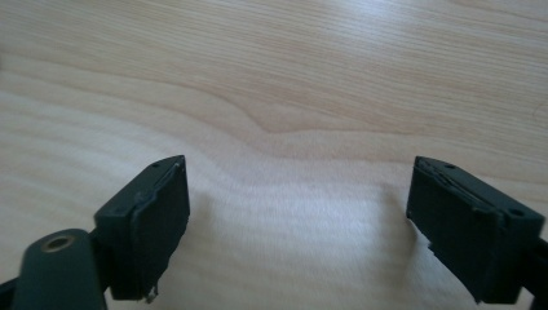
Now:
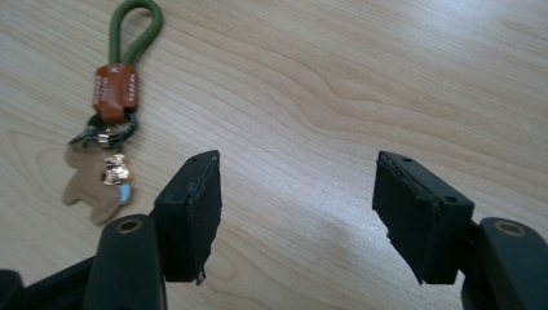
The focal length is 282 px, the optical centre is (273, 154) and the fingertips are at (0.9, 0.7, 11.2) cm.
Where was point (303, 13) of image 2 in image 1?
[201, 24]
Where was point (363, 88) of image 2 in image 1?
[300, 112]
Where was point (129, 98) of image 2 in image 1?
out of view
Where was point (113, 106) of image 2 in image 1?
out of view
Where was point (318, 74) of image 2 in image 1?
[233, 103]
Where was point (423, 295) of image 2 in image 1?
out of view
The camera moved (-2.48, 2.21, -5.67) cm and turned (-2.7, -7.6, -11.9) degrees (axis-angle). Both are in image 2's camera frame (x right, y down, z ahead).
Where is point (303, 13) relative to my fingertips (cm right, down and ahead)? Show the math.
In image 1: (201, 24)
Lens distortion: small
Without the rotation = (201, 24) rotated by (2.7, 7.6, 11.9) degrees = (268, 2)
Parallax in x = 268 - 303 = -35 px
Pixels from centre = 268 - 273 = -5 px
Depth = (focal length · move right - pixels from centre · move ahead) / parallax = (282 · (-2.48) - (-5) · (-5.67)) / (-35) = (-699.36 - 28.35) / (-35) = -727.71 / (-35) = 20.8 cm
Right of the camera = (x - centre x) · depth / focal length = (303 - 273) · 20.8 / 282 = 2.2 cm
Down from the camera = (y - centre y) · depth / focal length = (13 - 154) · 20.8 / 282 = -10.4 cm
From the fingertips = (right, down, depth) - fingertips = (2.2, -10.4, 20.8) - (0.9, 0.7, 11.2) = (1.3, -11.1, 9.6) cm
Would closing now pinch that exact spot? no
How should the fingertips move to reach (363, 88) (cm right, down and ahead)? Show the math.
In image 1: (300, 112)
Lens distortion: small
Without the rotation = (300, 112) rotated by (2.7, 7.6, 11.9) degrees = (348, 108)
Parallax in y = 108 - 88 = 20 px
Pixels from centre = 108 - 154 = -46 px
Depth = (focal length · move down - pixels from centre · move ahead) / parallax = (282 · 2.21 - (-46) · (-5.67)) / 20 = (623.22 - 260.82) / 20 = 362.4 / 20 = 18.1 cm
Right of the camera = (x - centre x) · depth / focal length = (363 - 273) · 18.1 / 282 = 5.8 cm
Down from the camera = (y - centre y) · depth / focal length = (88 - 154) · 18.1 / 282 = -4.2 cm
From the fingertips = (right, down, depth) - fingertips = (5.8, -4.2, 18.1) - (0.9, 0.7, 11.2) = (4.9, -4.9, 6.9) cm
Would closing now pinch that exact spot? no
